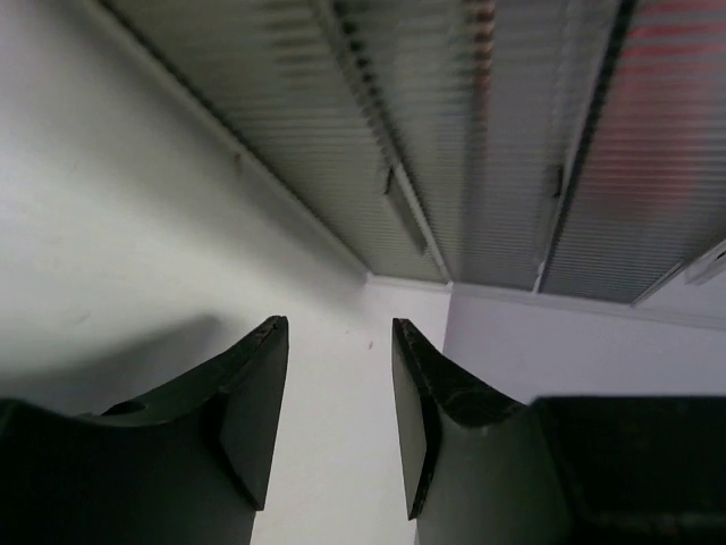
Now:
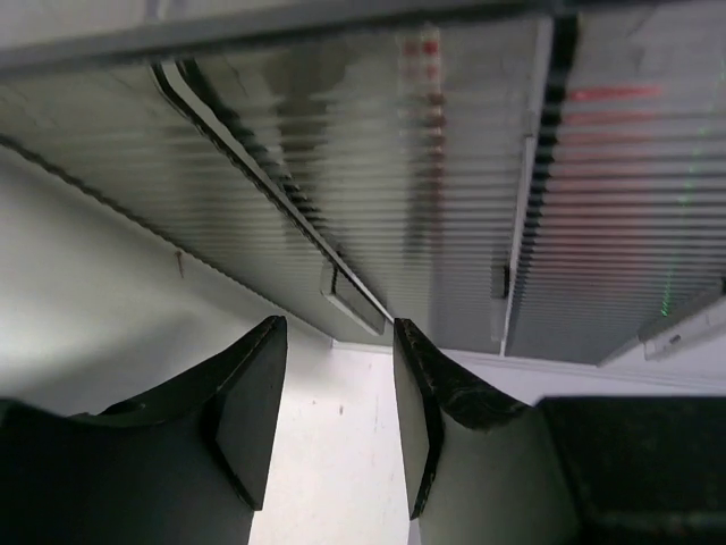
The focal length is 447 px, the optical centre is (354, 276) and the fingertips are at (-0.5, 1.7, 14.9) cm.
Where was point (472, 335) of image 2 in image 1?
[508, 265]
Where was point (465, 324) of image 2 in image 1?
[505, 248]
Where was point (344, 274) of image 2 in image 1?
[396, 178]
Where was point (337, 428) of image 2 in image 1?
[366, 363]
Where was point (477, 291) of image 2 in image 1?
[519, 204]
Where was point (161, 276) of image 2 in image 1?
[222, 176]
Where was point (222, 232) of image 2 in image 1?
[284, 129]
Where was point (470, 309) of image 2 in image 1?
[509, 229]
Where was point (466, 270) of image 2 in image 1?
[518, 174]
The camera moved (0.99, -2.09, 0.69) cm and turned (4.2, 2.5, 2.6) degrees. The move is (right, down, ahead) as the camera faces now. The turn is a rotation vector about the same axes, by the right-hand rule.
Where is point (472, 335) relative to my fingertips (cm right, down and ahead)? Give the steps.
Match in image 1: (508, 265)
Lens distortion: small
Without the rotation = (508, 265) rotated by (-4.2, -2.5, -2.6) degrees = (487, 291)
Shift in y = 291 − 335 = -44 px
Pixels from centre = 291 − 276 = 15 px
Depth = (focal length × move down − pixels from centre × move ahead) / shift = (447 × (-2.09) − 15 × 0.69) / (-44) = (-934.23 − 10.35) / (-44) = -944.58 / (-44) = 21.5 cm
Right of the camera = (x − centre x) × depth / focal length = (472 − 354) × 21.5 / 447 = 5.7 cm
Down from the camera = (y − centre y) × depth / focal length = (335 − 276) × 21.5 / 447 = 2.8 cm
Offset = (right, down, depth) − fingertips = (5.7, 2.8, 21.5) − (-0.5, 1.7, 14.9) = (6.2, 1.1, 6.6) cm
If I closed now, would that point be between the fingertips? no
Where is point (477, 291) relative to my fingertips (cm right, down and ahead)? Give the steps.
Match in image 1: (519, 204)
Lens distortion: small
Without the rotation = (519, 204) rotated by (-4.2, -2.5, -2.6) degrees = (493, 231)
Shift in y = 231 − 291 = -60 px
Pixels from centre = 231 − 276 = -45 px
Depth = (focal length × move down − pixels from centre × move ahead) / shift = (447 × (-2.09) − (-45) × 0.69) / (-60) = (-934.23 − (-31.05)) / (-60) = -903.18 / (-60) = 15.1 cm
Right of the camera = (x − centre x) × depth / focal length = (477 − 354) × 15.1 / 447 = 4.2 cm
Down from the camera = (y − centre y) × depth / focal length = (291 − 276) × 15.1 / 447 = 0.5 cm
Offset = (right, down, depth) − fingertips = (4.2, 0.5, 15.1) − (-0.5, 1.7, 14.9) = (4.7, -1.2, 0.2) cm
If I closed now, would that point be between the fingertips? maybe
